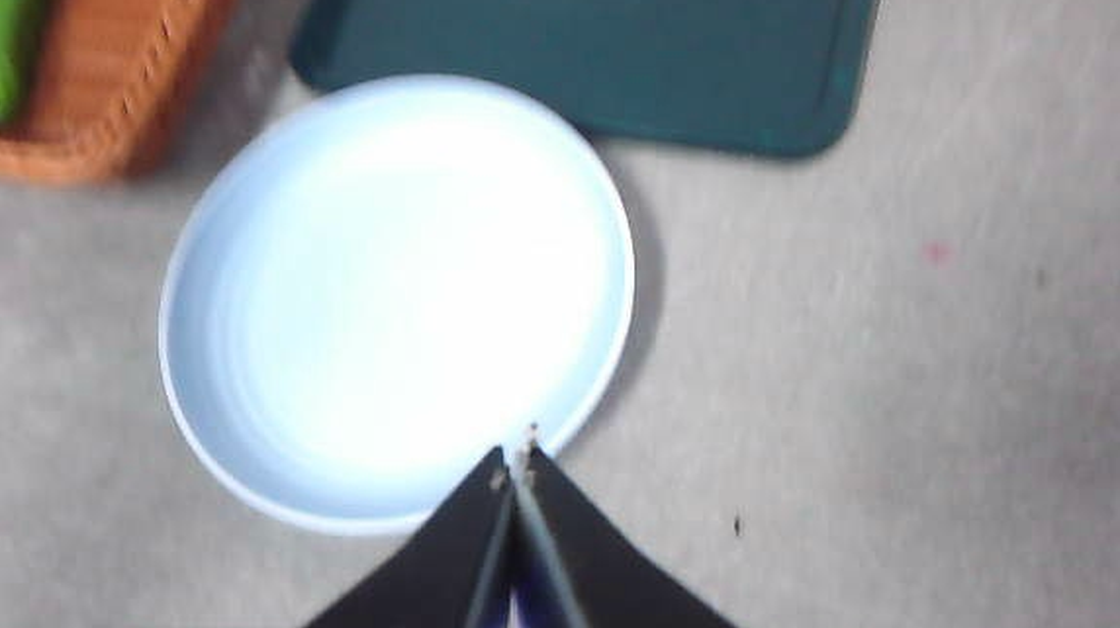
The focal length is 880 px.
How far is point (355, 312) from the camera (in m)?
0.384
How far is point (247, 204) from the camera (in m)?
0.416
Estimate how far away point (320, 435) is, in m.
0.364
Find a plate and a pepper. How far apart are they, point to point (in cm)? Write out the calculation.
Plate: at (402, 280), depth ≈ 38.5 cm
Pepper: at (0, 47), depth ≈ 45.0 cm
Gap across the image ≈ 24.3 cm
Depth gap = 45.0 − 38.5 = 6.5 cm
Distance = √(gap across the image² + depth gap²) = √(24.3² + 6.5²) = 25.2 cm
